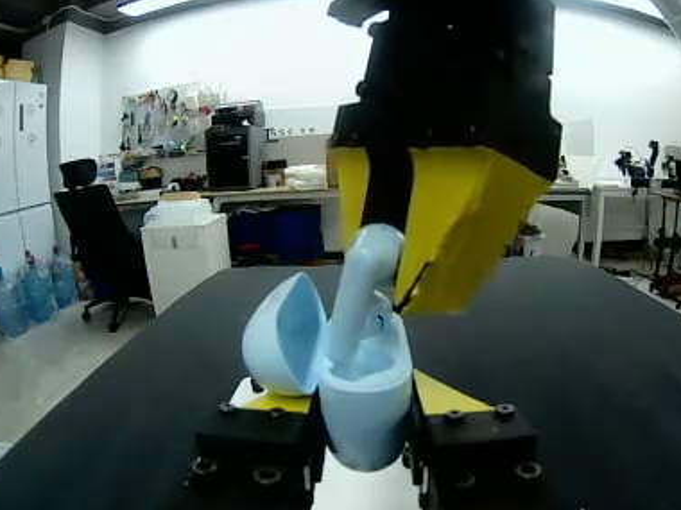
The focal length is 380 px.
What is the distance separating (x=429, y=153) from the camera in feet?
0.234

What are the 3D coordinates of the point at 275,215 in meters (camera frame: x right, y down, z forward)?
(-0.487, -0.288, 2.770)

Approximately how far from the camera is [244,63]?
2.906 metres

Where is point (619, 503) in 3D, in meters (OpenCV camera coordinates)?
(0.162, 0.156, 0.143)

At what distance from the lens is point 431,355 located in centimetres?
35.9

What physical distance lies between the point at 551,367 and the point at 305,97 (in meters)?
3.011

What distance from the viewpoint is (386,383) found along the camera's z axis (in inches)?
3.43

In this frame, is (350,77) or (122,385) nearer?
(122,385)

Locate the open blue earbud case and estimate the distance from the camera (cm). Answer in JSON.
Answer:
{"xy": [368, 432], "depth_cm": 9.1}

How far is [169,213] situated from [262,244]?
870mm

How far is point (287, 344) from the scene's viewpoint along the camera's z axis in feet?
0.302

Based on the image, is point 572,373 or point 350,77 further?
point 350,77

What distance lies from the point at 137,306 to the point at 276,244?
1.182 metres

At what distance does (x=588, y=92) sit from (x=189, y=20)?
3.727m

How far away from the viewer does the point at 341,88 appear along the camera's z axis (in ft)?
9.435

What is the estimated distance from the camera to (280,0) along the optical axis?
276.2 cm

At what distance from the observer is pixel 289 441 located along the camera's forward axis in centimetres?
7.4
